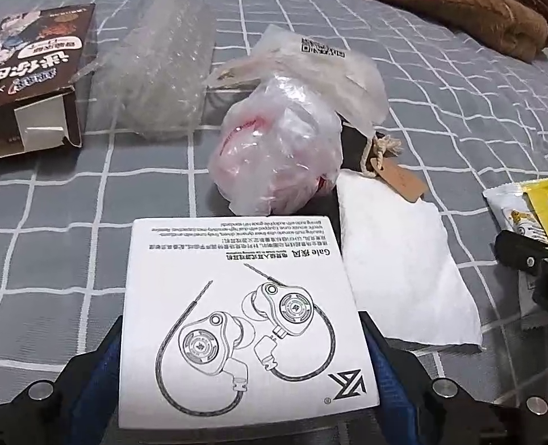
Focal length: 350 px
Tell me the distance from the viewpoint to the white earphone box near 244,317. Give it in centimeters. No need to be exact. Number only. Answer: 10
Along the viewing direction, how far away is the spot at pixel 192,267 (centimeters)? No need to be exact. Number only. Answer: 10
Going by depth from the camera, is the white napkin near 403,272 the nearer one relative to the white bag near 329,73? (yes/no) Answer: Yes
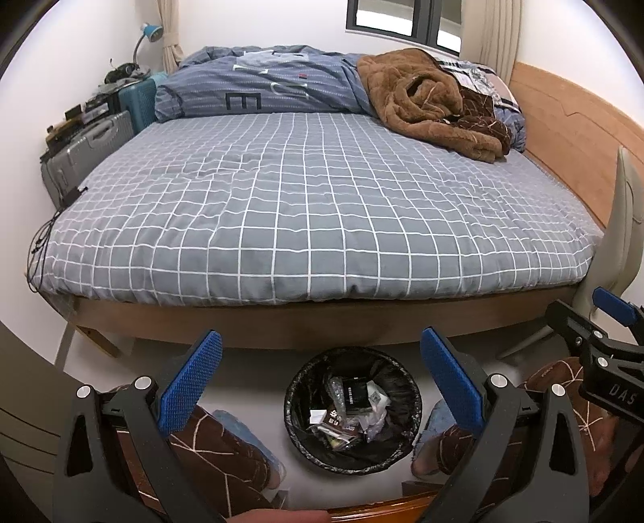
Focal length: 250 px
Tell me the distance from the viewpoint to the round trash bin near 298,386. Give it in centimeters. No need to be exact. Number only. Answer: 46
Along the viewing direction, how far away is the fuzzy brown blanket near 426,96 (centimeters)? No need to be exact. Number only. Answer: 74
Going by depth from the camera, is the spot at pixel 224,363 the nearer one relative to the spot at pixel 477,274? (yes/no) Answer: No
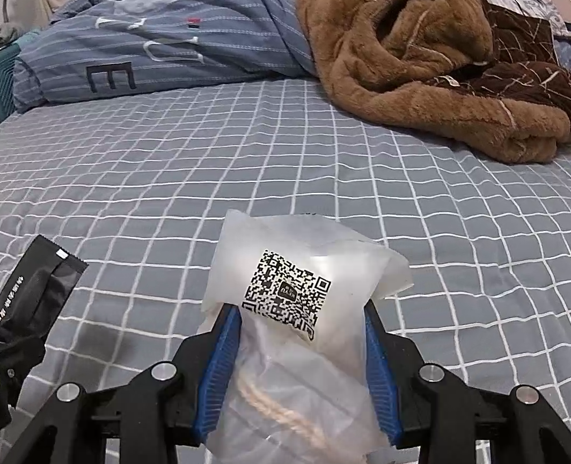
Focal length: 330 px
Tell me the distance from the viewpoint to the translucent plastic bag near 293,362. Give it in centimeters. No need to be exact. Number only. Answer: 11
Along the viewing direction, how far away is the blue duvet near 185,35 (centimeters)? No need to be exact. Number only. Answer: 67
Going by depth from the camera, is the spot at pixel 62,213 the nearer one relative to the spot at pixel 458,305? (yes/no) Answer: No
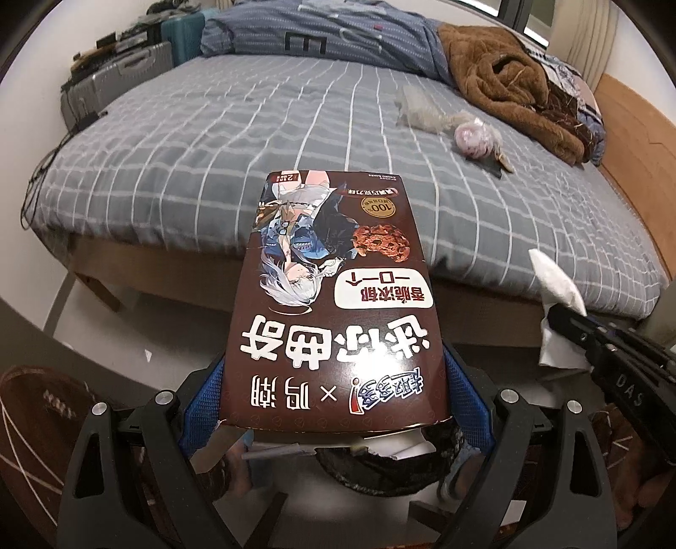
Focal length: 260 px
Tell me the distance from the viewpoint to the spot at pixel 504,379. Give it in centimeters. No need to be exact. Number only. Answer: 66
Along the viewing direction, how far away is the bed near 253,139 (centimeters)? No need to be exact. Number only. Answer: 27
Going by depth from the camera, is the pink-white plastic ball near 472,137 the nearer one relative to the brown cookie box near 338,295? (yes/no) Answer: No
